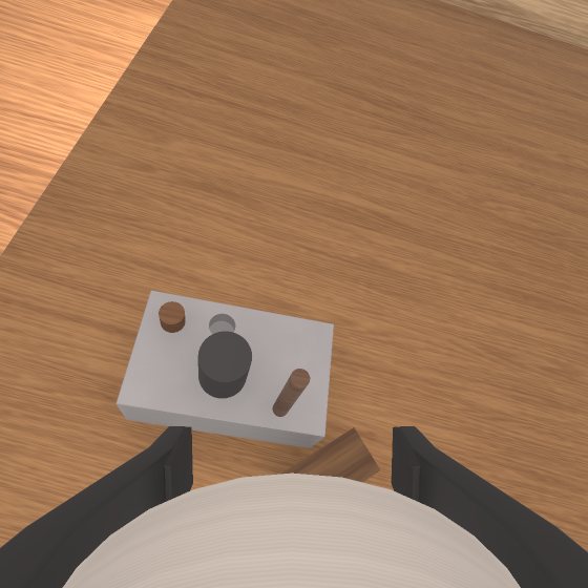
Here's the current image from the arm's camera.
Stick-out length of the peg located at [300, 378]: 6 cm
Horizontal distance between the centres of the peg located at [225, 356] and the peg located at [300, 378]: 4 cm
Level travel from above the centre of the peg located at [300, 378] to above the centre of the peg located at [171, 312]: 9 cm
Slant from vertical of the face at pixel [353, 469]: 90°
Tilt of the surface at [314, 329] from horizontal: 0°
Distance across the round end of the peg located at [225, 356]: 3 cm
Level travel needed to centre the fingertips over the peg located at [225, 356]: 7 cm
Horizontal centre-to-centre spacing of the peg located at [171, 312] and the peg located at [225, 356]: 5 cm
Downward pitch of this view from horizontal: 60°
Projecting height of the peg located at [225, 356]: 3 cm
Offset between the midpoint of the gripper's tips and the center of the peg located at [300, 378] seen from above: 5 cm
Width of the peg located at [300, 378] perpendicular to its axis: 1 cm
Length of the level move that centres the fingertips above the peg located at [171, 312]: 11 cm
